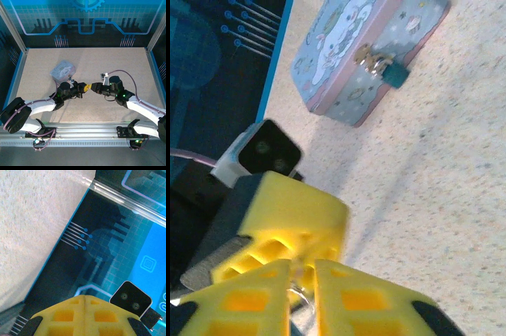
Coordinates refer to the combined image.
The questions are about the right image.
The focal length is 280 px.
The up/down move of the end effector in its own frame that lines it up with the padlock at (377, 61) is 4.8 centimeters up.
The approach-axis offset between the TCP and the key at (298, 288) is 1.4 centimeters.
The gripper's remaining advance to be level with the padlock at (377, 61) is 25.0 centimeters.
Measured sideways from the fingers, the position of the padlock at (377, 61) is 8.3 centimeters right.
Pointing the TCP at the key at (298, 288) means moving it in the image down.
